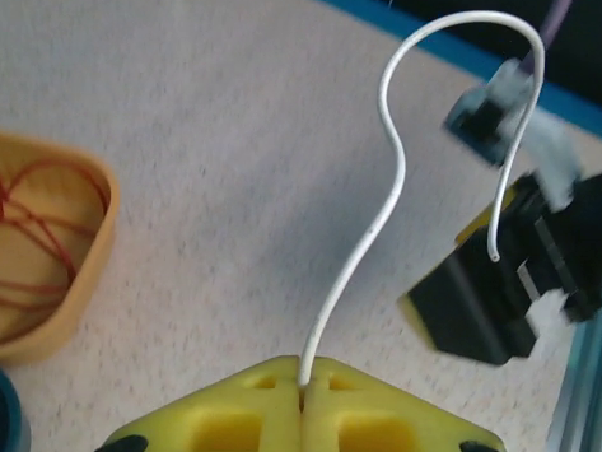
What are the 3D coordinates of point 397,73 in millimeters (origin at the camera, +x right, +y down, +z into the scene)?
(114, -180, 579)

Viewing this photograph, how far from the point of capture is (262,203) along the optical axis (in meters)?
0.45

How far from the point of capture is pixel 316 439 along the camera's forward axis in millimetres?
65

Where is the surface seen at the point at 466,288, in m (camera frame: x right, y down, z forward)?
(0.078, 0.029, 0.234)

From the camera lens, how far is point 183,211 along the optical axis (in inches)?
17.15

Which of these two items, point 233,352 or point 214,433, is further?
point 233,352

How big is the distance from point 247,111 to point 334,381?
456 millimetres

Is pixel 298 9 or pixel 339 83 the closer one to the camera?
pixel 339 83

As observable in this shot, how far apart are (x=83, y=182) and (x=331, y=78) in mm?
296

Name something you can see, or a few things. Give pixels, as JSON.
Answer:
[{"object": "white cable", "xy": [397, 154]}, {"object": "orange tray", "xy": [80, 269]}]

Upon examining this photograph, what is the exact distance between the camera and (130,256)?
406 mm

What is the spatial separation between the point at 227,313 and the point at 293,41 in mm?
346

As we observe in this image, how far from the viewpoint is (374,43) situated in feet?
1.97

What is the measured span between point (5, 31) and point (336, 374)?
23.21 inches

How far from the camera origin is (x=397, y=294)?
1.398ft

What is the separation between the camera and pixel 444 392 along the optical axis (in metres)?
0.39

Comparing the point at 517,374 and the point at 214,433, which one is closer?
the point at 214,433

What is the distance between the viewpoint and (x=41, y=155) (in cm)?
38.0
